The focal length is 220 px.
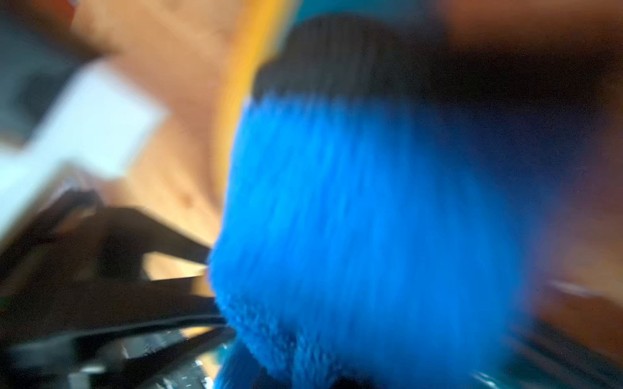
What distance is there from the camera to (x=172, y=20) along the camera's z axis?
227 mm

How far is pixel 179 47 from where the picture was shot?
0.734ft

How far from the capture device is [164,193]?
25.0 centimetres

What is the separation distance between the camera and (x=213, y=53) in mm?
200

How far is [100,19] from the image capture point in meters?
0.303

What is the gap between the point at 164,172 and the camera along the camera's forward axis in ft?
0.809

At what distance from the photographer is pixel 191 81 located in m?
0.217

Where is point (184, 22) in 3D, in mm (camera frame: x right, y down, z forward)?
(-122, -159, 217)

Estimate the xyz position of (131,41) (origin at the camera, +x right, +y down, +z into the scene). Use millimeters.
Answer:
(-216, -173, 268)

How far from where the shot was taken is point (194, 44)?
0.698 ft

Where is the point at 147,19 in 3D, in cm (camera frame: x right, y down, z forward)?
(-18.2, -18.4, 24.8)

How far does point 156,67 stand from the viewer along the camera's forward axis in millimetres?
245
